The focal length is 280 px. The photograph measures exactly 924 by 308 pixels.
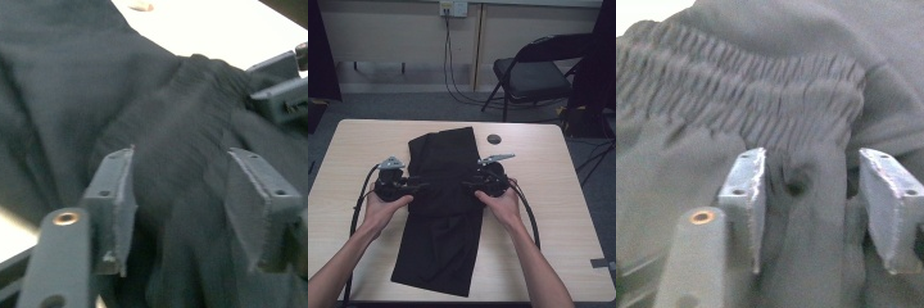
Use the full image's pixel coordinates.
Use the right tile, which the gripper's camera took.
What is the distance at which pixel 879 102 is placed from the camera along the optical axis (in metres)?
0.150

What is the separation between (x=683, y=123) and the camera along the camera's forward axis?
0.517 feet

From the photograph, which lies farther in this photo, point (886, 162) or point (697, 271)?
point (886, 162)

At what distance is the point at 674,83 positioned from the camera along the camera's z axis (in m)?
0.166

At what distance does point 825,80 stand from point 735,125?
53 mm

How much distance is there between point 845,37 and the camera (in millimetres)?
154

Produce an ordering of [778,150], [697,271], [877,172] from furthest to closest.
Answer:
[778,150] > [877,172] > [697,271]

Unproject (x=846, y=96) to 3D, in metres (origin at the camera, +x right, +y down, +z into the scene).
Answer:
(0.036, -0.027, 0.129)

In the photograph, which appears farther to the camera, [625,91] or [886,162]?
[625,91]

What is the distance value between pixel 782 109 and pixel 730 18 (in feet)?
0.219

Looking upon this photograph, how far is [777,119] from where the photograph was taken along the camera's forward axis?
0.144 meters

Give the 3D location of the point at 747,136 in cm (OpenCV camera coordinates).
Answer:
(-1.1, -0.9, 14.6)

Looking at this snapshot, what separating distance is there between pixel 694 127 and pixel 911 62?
0.137 metres

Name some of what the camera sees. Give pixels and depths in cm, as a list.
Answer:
- elastic waistband (734, 82): 15.9 cm

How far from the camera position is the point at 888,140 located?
5.53 inches

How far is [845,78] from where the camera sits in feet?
0.443

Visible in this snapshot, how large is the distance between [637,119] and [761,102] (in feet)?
0.236

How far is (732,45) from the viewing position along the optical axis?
16.7 cm
